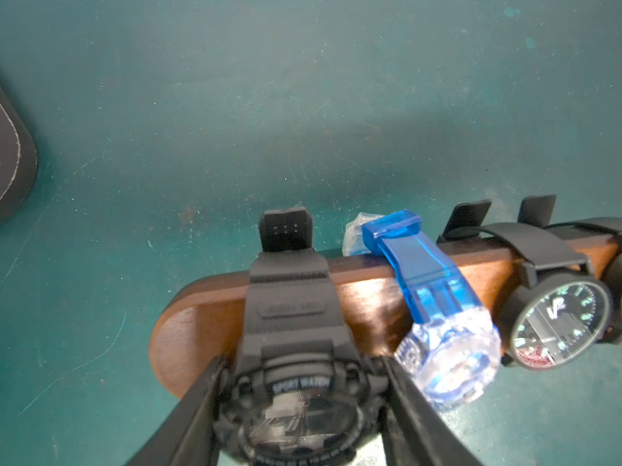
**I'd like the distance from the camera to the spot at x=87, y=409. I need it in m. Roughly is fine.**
Approximately 0.22 metres.

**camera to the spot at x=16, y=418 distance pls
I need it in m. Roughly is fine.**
That's 0.21 metres.

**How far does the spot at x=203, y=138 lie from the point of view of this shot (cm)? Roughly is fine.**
Estimated at 25 centimetres.

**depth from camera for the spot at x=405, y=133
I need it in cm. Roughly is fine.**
Roughly 28 centimetres.

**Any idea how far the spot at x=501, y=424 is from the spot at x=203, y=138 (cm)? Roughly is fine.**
38 centimetres

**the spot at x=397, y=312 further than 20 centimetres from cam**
no

